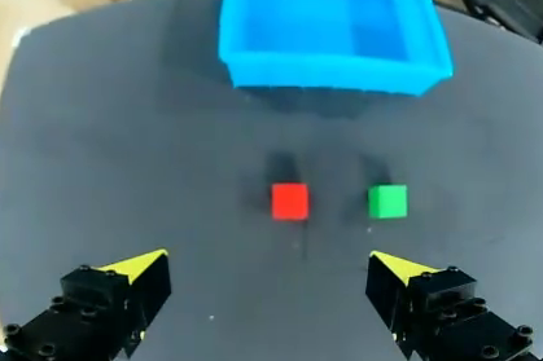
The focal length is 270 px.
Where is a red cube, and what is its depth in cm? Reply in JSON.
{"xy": [292, 202], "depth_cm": 23.9}
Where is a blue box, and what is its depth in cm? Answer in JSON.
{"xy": [335, 70], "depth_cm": 24.3}
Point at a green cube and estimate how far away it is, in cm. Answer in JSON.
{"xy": [386, 202], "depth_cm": 24.0}
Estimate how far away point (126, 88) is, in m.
0.285
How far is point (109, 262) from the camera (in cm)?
24.8
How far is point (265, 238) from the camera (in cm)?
26.0
